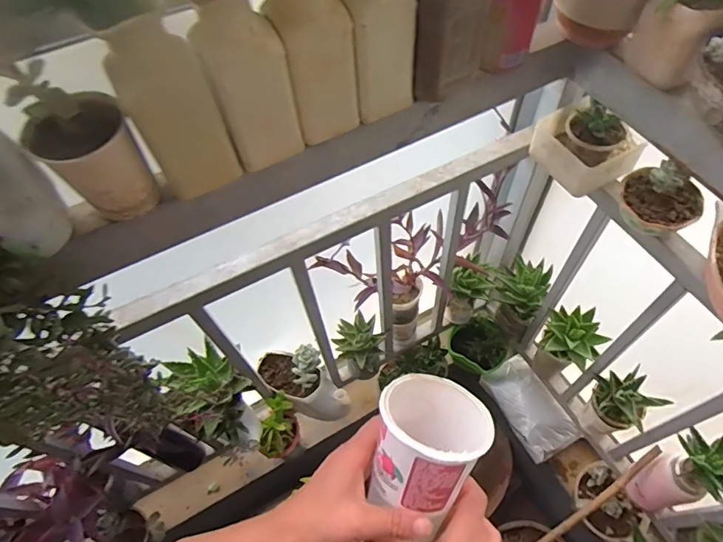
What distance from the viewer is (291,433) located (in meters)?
0.866

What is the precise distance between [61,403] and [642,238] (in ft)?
2.172

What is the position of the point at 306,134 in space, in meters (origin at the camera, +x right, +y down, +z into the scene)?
(-0.049, -0.125, 0.424)

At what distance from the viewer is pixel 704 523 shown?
686 millimetres

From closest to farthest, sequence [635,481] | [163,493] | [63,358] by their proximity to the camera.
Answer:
[63,358] → [635,481] → [163,493]

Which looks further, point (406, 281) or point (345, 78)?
point (406, 281)

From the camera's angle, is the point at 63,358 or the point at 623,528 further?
the point at 623,528

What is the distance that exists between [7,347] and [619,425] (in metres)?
0.864

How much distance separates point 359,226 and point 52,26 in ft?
1.174

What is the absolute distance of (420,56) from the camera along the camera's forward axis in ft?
1.358

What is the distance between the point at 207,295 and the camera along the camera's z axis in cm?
54.5

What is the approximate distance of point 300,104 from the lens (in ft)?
1.307

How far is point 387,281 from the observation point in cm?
74.5

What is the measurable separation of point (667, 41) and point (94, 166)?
1.628ft

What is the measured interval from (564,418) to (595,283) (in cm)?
32.2

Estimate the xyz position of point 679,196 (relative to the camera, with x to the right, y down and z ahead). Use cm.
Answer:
(37.8, -8.9, 52.7)

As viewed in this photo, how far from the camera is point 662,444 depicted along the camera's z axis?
0.738m

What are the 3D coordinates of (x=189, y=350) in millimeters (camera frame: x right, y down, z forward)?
(-264, 122, 732)

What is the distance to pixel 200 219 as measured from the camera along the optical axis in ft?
1.398

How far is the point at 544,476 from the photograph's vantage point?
1162 millimetres

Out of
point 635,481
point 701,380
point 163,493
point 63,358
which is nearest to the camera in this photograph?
point 63,358

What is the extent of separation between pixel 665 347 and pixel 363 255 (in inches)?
20.89

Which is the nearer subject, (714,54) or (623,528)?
(714,54)
